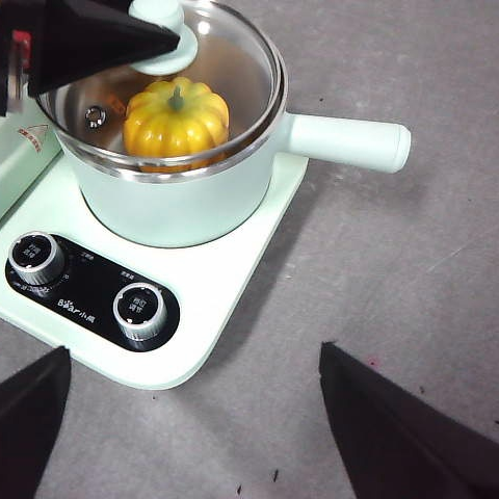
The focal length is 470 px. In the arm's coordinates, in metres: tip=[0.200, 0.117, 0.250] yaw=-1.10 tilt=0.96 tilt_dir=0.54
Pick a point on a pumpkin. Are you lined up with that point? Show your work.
Pumpkin: pixel (175, 115)
Going straight down, the gripper lands at: (225, 482)
Offset right in the picture ≈ -0.026 m
Offset up in the picture ≈ 0.221 m
Picture right, in the arm's axes = (cos(yaw), sin(yaw)) = (cos(-1.10), sin(-1.10)) = (0.454, -0.891)
Picture up, in the arm's axes = (-sin(yaw), cos(yaw)) = (0.891, 0.454)
Move = offset right · picture right + offset up · picture up = -0.026 · (0.454, -0.891) + 0.221 · (0.891, 0.454) = (0.185, 0.123) m
Target = tip + move = (0.200, 0.117) + (0.185, 0.123) = (0.385, 0.240) m
Length of the move = √(0.185² + 0.123²) = 0.222 m
Lined up (within 0.02 m)? 0.222 ≥ 0.02, so no
